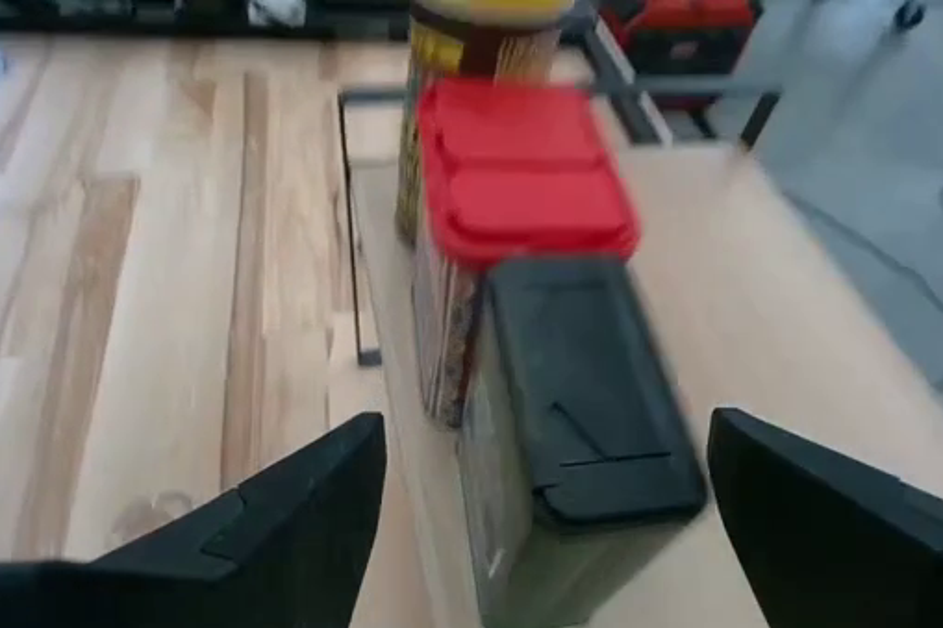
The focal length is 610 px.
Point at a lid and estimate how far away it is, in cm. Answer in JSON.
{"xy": [601, 425], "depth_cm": 10.2}
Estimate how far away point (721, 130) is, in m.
2.114
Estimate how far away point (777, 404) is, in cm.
21.2
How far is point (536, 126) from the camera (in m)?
0.152
